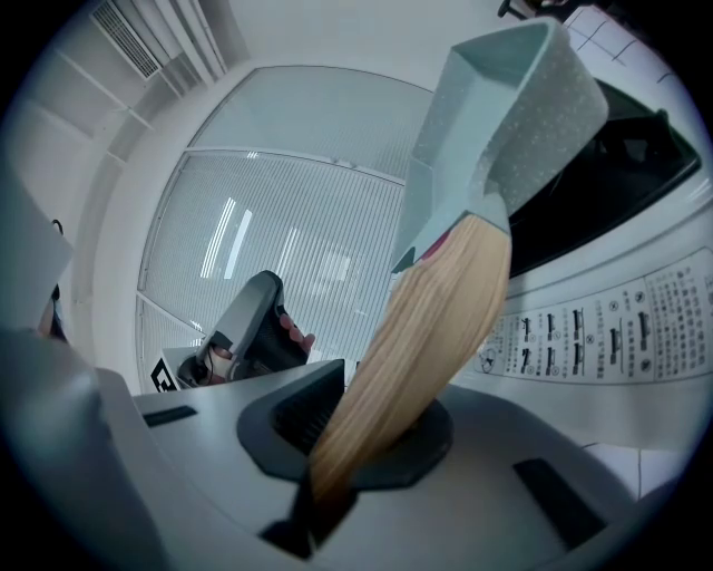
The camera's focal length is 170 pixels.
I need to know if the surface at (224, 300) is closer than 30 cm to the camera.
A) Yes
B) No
B
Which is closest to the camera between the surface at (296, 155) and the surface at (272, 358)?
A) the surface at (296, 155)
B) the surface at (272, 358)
B
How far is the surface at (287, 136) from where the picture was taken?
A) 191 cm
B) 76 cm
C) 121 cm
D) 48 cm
B
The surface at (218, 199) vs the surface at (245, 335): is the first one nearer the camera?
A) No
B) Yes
A
